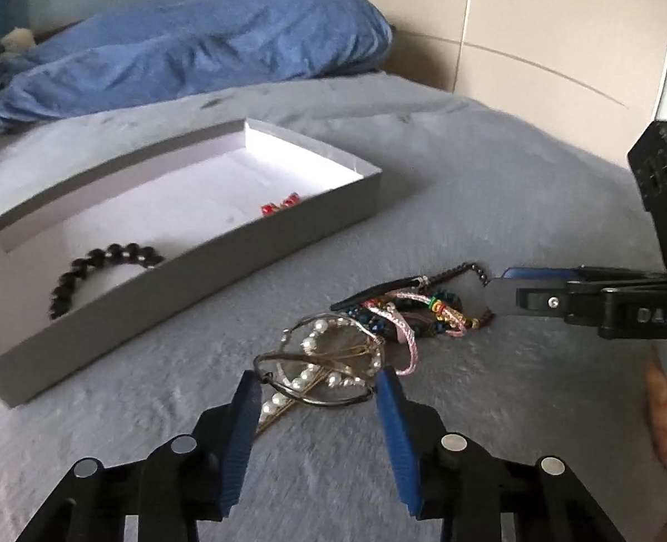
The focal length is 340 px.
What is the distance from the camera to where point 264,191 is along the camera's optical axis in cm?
28.3

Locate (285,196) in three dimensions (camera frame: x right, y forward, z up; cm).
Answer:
(-4.0, 27.8, 6.2)

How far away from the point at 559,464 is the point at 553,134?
1.39m

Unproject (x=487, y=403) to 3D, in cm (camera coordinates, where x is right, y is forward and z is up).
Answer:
(7.4, 14.2, -6.1)

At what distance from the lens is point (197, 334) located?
164 mm

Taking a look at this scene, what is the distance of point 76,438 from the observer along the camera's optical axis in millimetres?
109

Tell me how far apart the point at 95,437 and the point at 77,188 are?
0.769 ft

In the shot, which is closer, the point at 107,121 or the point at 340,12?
the point at 107,121

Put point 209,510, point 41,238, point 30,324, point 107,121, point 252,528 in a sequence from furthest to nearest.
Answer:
1. point 107,121
2. point 41,238
3. point 30,324
4. point 252,528
5. point 209,510

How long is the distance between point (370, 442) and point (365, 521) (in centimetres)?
3.4

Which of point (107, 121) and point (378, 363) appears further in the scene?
point (107, 121)

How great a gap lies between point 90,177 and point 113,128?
32.2 cm

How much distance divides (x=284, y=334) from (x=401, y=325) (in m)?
0.06

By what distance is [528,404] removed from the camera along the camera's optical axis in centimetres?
14.1

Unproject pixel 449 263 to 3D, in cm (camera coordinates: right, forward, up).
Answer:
(8.0, 22.7, 0.6)

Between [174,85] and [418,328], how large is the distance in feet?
2.97

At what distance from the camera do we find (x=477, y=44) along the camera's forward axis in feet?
3.80

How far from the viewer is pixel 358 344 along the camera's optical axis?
16.6 cm

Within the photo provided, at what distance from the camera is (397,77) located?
0.95 m

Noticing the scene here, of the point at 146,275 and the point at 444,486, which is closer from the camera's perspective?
the point at 444,486

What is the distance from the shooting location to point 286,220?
0.20 metres

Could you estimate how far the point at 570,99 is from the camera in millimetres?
920

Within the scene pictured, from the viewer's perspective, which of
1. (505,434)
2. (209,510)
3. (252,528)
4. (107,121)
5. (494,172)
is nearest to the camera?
(209,510)
